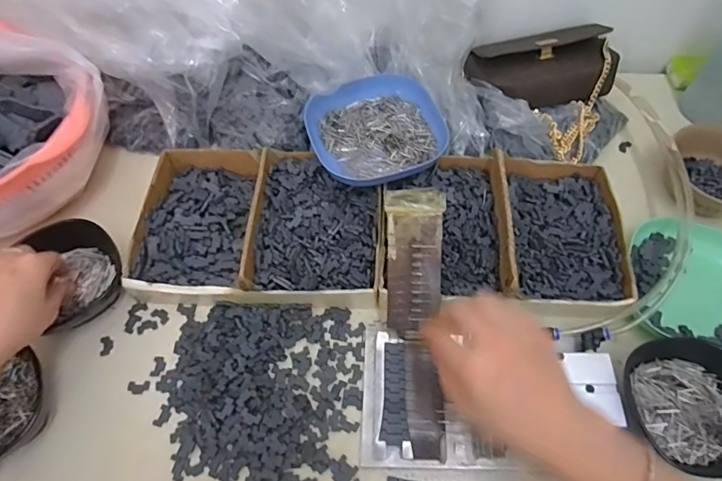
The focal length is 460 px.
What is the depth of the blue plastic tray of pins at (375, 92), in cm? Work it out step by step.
Endpoints: (314, 152), (439, 108)
Actual size ~ 14.7 cm
Size in pixels = sqrt((439 - 314)**2 + (152 - 108)**2) = 133 px
Depth = focal length * actual size / size in pixels = 460 * 14.7 / 133 = 50.8 cm
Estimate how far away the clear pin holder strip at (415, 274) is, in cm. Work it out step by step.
Endpoints: (414, 189), (414, 338)
Actual size ~ 13.7 cm
Size in pixels = 338 - 189 = 149 px
Depth = focal length * actual size / size in pixels = 460 * 13.7 / 149 = 42.3 cm
